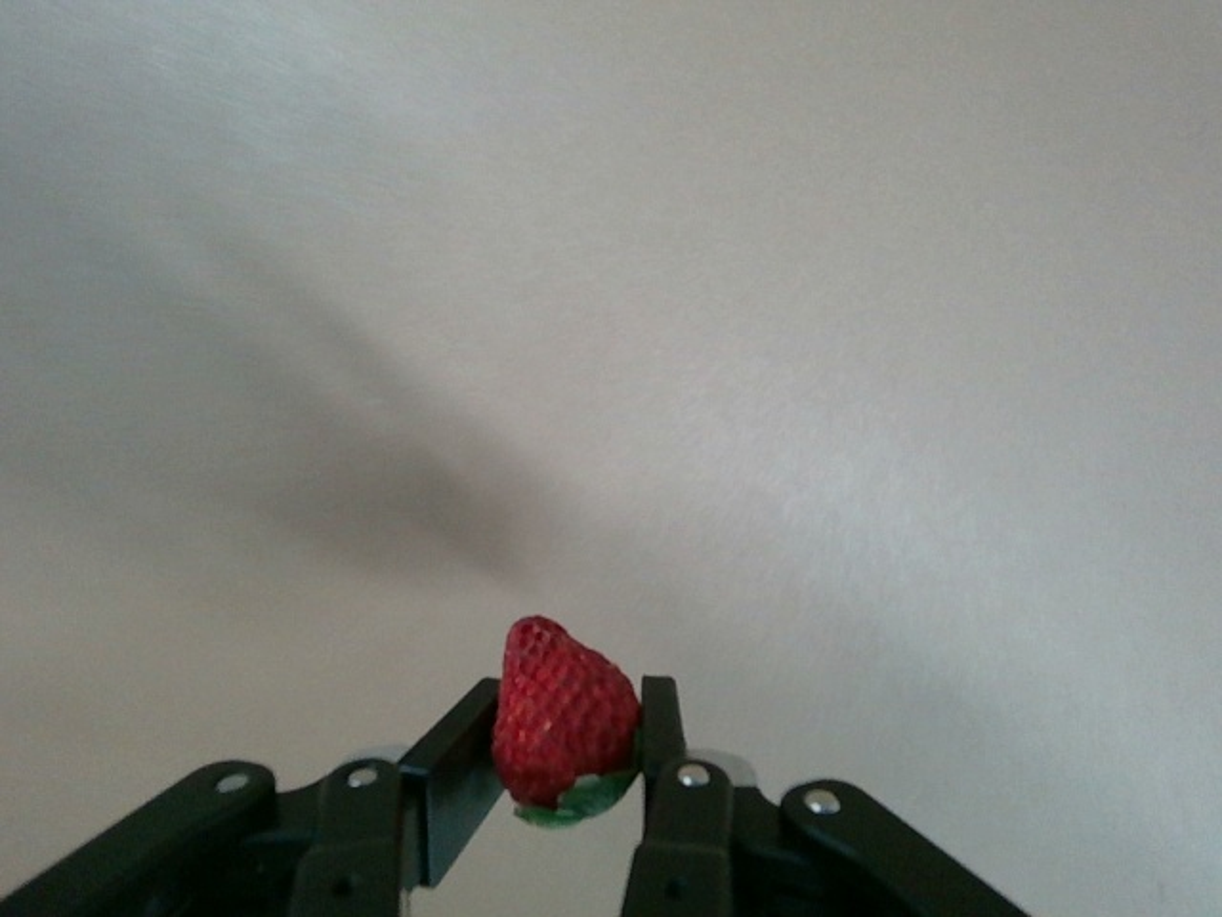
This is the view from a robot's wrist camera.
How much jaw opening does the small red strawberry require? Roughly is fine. 1 inch
